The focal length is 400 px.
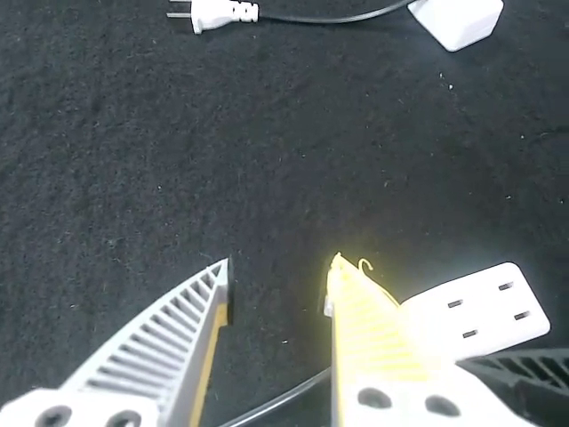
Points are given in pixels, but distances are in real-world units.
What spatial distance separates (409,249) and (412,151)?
0.171 ft

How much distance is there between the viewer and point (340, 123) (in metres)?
0.216

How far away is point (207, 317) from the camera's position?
0.318 ft

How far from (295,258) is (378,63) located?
123 millimetres

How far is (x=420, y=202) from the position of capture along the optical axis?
7.77 inches

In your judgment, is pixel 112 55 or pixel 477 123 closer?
pixel 477 123

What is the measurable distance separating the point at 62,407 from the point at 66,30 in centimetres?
25.1

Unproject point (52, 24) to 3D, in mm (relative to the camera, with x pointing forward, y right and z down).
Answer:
(253, -138, -115)

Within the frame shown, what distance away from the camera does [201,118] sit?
0.221m

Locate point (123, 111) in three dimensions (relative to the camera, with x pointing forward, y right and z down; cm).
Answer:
(22.5, -8.4, -5.3)

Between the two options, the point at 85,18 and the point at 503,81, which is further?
the point at 85,18

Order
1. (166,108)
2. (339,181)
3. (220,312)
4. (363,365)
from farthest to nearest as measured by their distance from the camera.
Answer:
(166,108)
(339,181)
(220,312)
(363,365)

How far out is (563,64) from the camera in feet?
0.737

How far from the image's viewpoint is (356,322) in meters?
0.088

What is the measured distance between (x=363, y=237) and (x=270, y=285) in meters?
0.049

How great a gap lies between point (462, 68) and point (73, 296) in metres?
0.233

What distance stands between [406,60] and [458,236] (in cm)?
10.5

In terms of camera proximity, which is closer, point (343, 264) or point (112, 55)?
point (343, 264)

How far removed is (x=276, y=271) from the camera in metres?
0.187

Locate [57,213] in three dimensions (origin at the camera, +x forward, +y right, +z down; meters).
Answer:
(0.202, -0.108, 0.003)

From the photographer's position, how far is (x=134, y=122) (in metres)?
0.222

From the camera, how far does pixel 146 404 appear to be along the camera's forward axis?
0.230ft

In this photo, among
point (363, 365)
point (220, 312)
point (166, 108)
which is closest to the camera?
point (363, 365)
